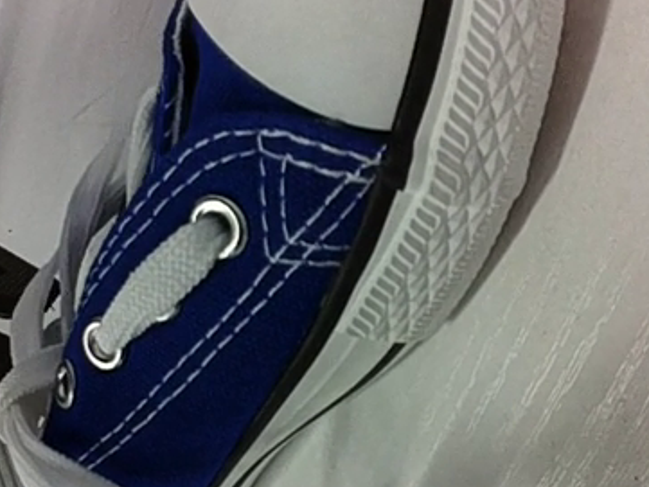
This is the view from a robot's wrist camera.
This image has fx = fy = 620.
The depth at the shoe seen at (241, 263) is 9 cm.
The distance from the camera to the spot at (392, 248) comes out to 9 cm.
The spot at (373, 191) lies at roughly 8 cm from the camera.
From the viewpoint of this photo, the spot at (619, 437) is 9 cm away.
